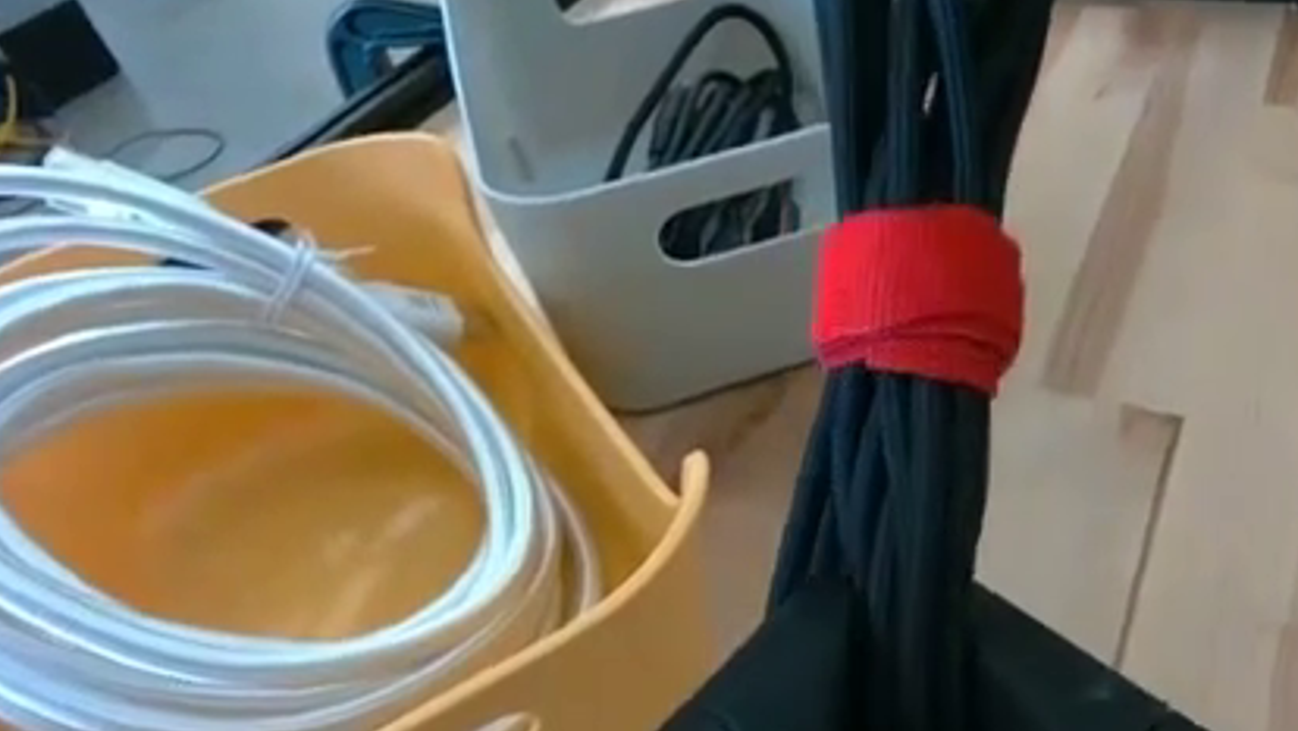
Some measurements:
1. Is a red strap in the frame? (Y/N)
Y
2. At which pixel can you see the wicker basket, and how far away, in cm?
No wicker basket in this image
